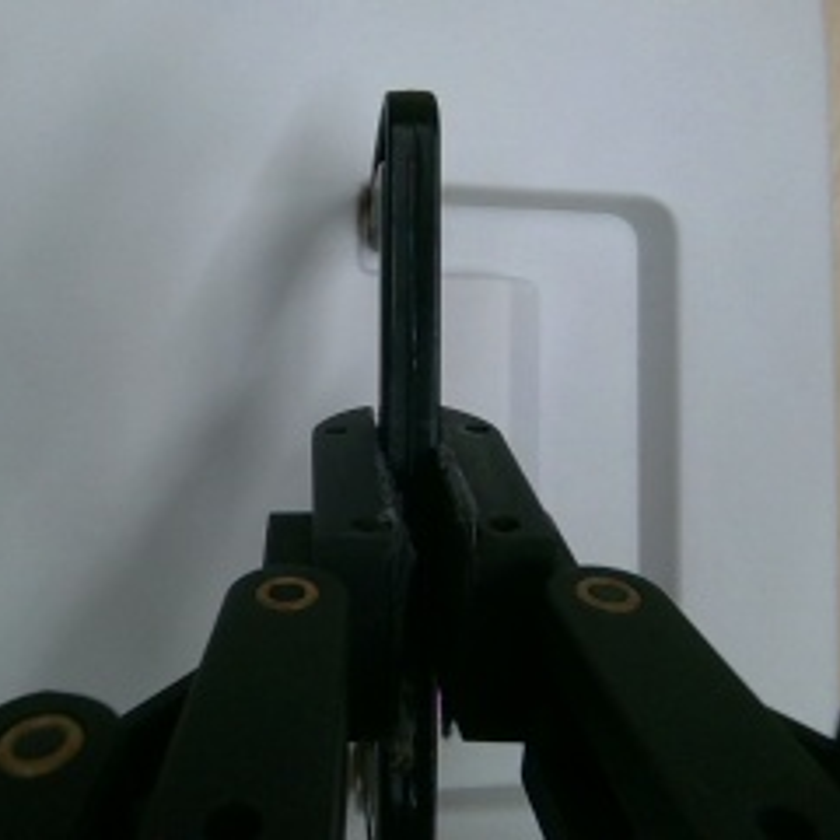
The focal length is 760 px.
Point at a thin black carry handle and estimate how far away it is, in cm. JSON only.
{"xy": [407, 152], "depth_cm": 9.0}
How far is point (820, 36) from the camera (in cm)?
15.1
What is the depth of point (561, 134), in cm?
14.7
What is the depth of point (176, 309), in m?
0.137
